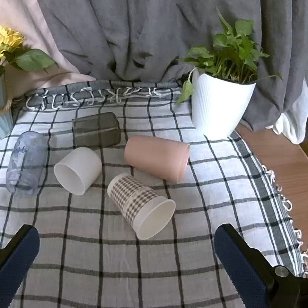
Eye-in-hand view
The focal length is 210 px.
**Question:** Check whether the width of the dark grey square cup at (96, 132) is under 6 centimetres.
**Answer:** no

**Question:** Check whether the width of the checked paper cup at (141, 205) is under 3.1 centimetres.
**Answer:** no

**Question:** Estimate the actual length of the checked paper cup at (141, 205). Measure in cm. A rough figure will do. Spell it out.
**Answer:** eleven centimetres

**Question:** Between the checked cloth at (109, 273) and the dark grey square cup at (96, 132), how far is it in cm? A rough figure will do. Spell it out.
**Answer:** twenty-six centimetres

